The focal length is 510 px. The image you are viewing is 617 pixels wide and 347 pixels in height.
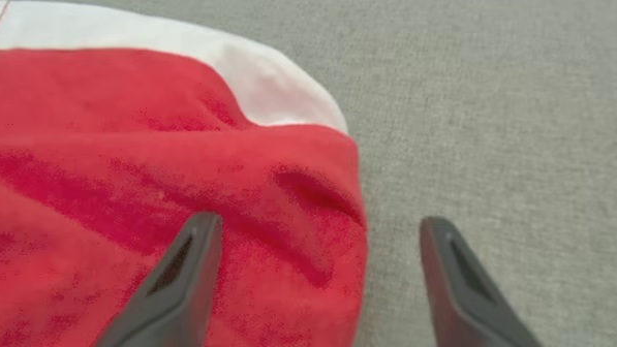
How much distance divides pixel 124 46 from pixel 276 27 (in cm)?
12.3

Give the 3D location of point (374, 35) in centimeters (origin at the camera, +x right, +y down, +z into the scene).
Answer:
(3.1, -6.6, 24.1)

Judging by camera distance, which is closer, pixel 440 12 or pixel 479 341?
pixel 479 341

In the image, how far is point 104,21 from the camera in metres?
0.155

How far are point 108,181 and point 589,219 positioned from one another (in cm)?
13.8

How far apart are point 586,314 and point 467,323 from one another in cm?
7.5

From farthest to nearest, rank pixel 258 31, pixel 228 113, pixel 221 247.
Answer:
pixel 258 31 > pixel 228 113 > pixel 221 247

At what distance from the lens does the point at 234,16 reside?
26.8 centimetres

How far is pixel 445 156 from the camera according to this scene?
17.8 centimetres

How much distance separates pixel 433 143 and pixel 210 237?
4.32 inches

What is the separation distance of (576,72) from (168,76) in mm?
167

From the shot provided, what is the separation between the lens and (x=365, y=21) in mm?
253

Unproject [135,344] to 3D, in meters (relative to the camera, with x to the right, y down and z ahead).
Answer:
(-0.025, 0.025, 0.074)

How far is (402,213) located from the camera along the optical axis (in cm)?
16.1

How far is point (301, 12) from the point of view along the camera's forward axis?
26.4 centimetres

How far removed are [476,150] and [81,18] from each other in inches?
5.37

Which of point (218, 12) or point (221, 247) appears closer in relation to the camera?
point (221, 247)

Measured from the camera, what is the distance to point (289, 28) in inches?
9.94

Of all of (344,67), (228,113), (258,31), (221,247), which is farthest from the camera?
(258,31)

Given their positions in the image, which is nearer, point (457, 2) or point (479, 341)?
point (479, 341)

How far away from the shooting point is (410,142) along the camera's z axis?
0.604ft

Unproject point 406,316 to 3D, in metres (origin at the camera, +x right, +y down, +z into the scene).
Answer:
(0.027, 0.039, 0.136)

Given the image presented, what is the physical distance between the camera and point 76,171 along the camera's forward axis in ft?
0.362
